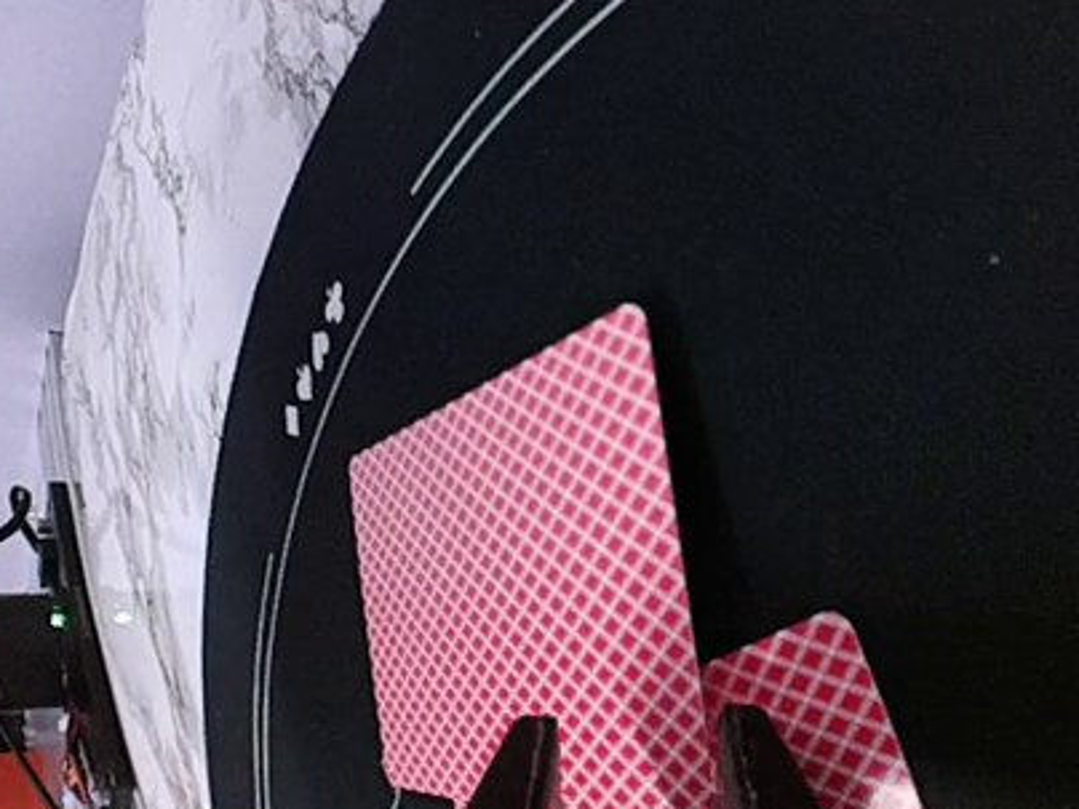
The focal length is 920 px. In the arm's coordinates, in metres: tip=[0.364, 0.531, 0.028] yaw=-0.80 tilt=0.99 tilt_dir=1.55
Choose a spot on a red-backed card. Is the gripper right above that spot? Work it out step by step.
Red-backed card: pixel (807, 679)
Where the gripper would land: (691, 736)
Offset right in the image ≈ 0.015 m
Offset up in the image ≈ 0.009 m
Image right, in the arm's axes = (cos(yaw), sin(yaw)) = (cos(-0.80), sin(-0.80)) = (0.697, -0.717)
Image up, in the arm's axes = (-sin(yaw), cos(yaw)) = (0.717, 0.697)
Move = offset right × image right + offset up × image up = 0.015 × (0.697, -0.717) + 0.009 × (0.717, 0.697) = (0.017, -0.004) m
Target = tip + move = (0.364, 0.531) + (0.017, -0.004) = (0.381, 0.527) m
Distance to move = √(0.017² + (-0.004)²) = 0.017 m
Lined up (within 0.02 m)? 0.017 < 0.02, so yes
